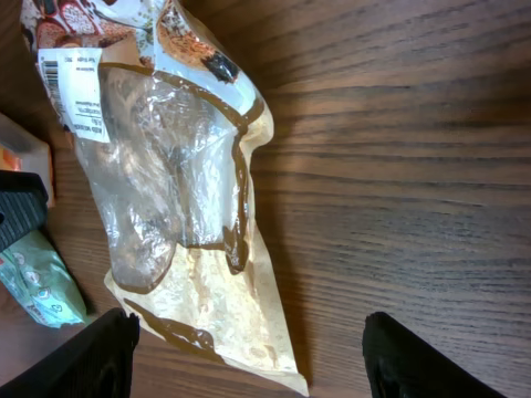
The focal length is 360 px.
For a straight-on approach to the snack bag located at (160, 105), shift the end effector 1.5in to the left and 1.8in up.
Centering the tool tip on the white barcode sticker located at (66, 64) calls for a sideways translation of 3.3in to the left.
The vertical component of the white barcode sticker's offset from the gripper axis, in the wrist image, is 2.3in up.
